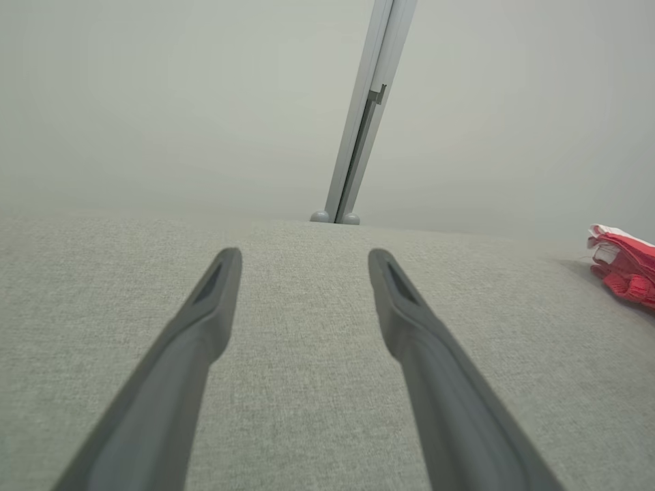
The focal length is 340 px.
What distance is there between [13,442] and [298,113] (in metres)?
0.563

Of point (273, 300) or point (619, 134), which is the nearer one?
point (273, 300)

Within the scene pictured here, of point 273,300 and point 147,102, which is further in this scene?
point 147,102

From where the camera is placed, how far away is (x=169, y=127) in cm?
55.4

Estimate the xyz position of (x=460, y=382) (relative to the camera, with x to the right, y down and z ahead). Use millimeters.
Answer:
(25, 26, 64)

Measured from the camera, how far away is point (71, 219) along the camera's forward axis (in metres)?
0.297

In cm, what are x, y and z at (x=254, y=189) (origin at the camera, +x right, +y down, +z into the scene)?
(-14.4, -11.0, 64.5)

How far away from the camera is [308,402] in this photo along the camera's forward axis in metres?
0.186

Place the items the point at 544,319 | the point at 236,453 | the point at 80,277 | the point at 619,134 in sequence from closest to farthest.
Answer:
the point at 236,453 < the point at 80,277 < the point at 544,319 < the point at 619,134

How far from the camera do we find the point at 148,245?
282 mm

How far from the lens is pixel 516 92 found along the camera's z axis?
2.150 feet

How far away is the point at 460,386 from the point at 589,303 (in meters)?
0.371

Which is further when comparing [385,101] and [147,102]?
[385,101]

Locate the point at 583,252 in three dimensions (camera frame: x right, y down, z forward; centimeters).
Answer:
(35.9, 1.0, 47.5)

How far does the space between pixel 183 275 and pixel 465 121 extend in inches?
24.75

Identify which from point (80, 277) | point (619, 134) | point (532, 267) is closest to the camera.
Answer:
point (80, 277)

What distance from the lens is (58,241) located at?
26.4 centimetres

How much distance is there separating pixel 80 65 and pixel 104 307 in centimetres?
47.7

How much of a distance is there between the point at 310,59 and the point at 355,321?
0.476 meters

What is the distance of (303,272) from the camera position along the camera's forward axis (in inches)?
11.33

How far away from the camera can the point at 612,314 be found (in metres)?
0.336

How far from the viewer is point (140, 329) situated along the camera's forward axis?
0.203 m

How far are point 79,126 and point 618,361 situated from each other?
75.3cm
